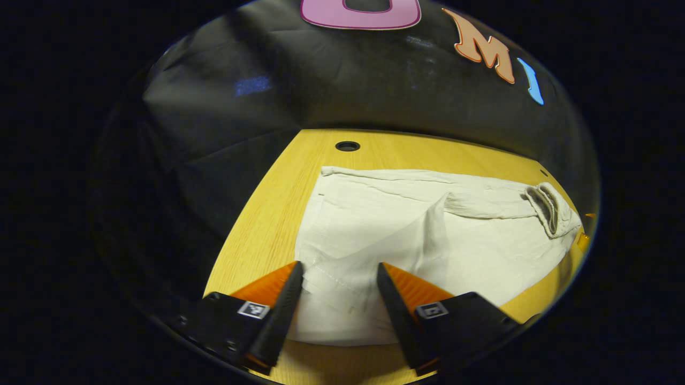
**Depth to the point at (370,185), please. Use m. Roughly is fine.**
0.25 meters from the camera.

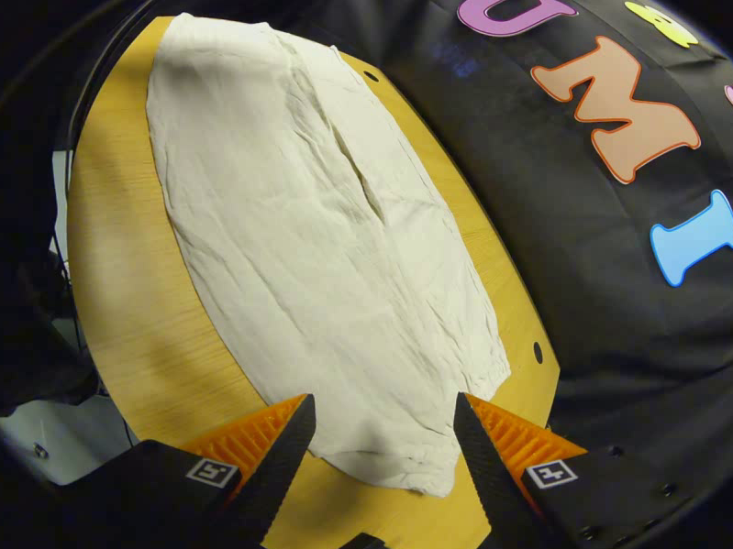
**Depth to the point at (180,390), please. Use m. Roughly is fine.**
0.13 meters from the camera.

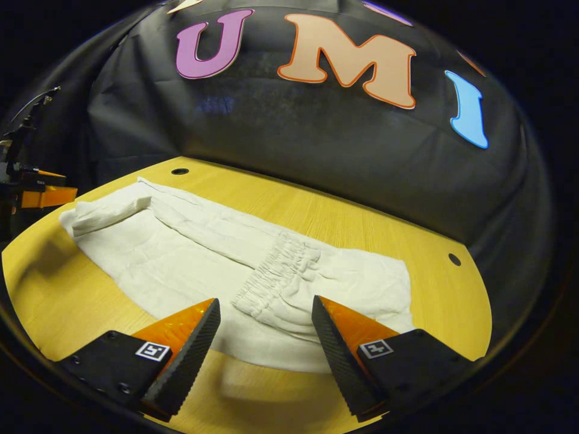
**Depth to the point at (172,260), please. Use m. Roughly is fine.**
0.24 meters from the camera.

